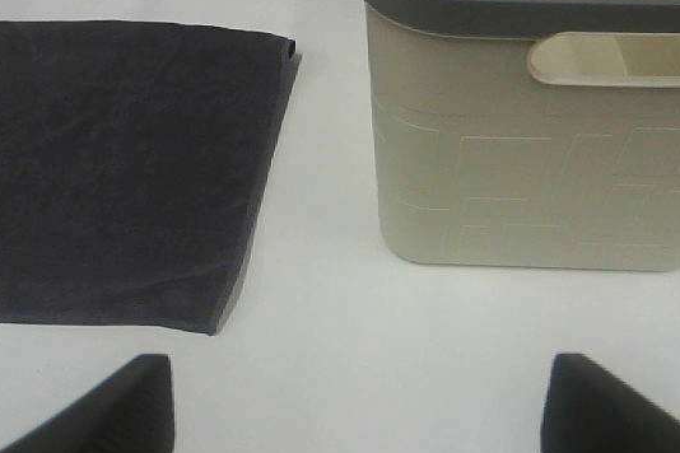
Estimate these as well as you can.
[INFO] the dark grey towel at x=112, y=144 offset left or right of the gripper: 18.8 centimetres left
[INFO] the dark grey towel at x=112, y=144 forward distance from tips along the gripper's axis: 40.6 centimetres
